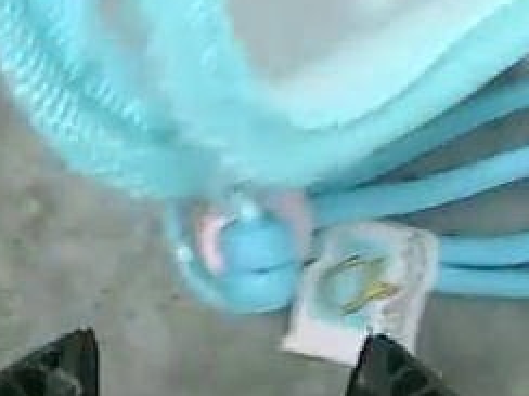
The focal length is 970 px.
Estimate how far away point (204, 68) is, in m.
0.098
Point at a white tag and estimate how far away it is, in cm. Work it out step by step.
Pixel: (369, 282)
Edges: (344, 364), (382, 224)
Apparent size = √((382 − 344)² + (364 − 224)²) = 145 px
Physical size ≈ 2.9 cm
Depth = focal length × physical size ÷ apparent size = 970 × 2.9 ÷ 145 = 19.4 cm
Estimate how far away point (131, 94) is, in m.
0.103
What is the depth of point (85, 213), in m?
0.181
